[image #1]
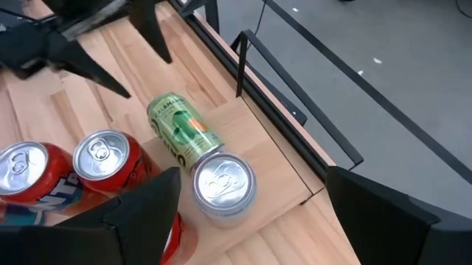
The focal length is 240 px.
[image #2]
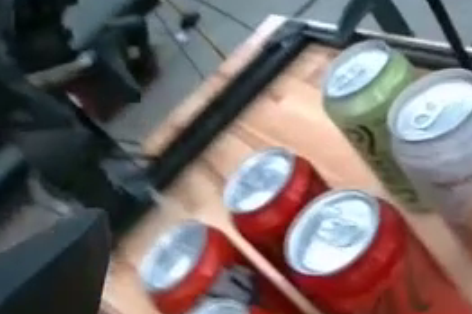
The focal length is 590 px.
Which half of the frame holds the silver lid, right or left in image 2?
right
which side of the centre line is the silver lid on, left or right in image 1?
left
